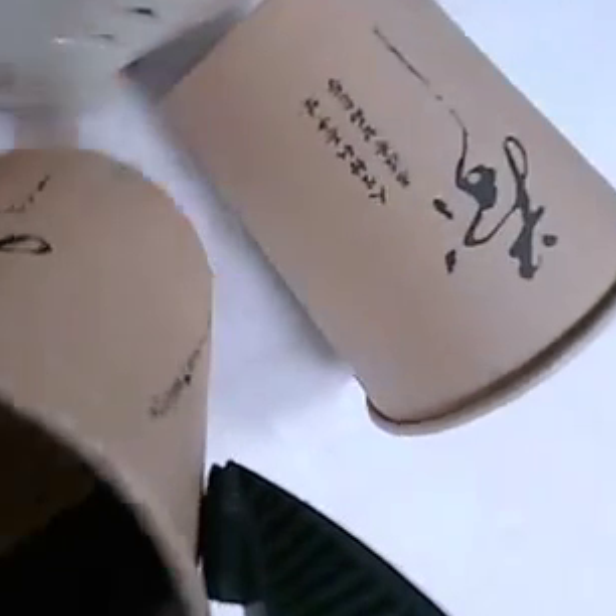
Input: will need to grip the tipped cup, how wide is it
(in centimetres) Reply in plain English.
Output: The breadth of the tipped cup is about 5.8 centimeters.
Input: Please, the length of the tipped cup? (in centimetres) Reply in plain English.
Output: At full length, the tipped cup measures close to 8.5 centimeters.
